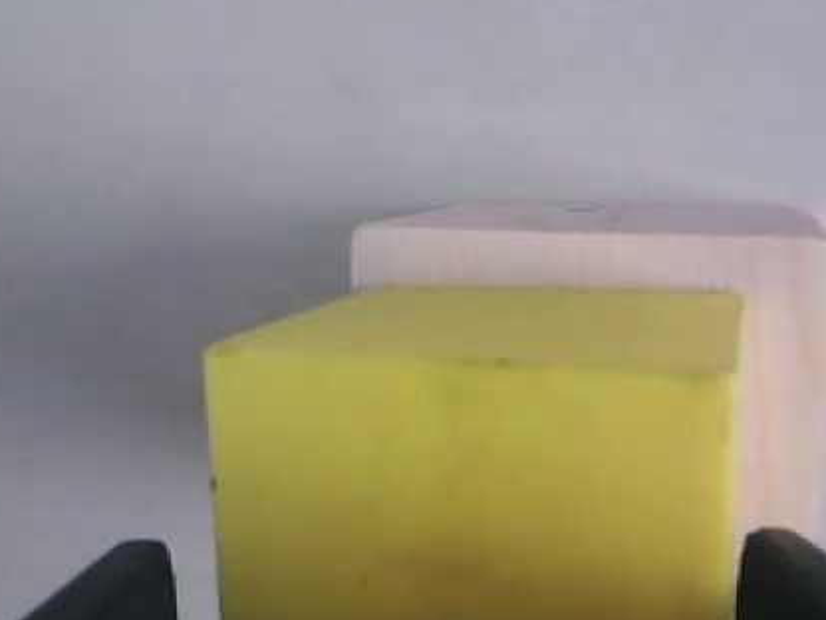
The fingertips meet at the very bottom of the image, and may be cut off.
* **gripper-frame vertical shift to the large pale cube at <664, 283>:** 2.8 centimeters up.
* **the large pale cube at <664, 283> along-axis offset from fingertips:** 4.6 centimeters.
* **planar fingertip move to the yellow cube at <475, 571>:** 0.2 centimeters right; 1.2 centimeters up.
* **end effector lateral offset to the large pale cube at <664, 283>:** 3.4 centimeters right.
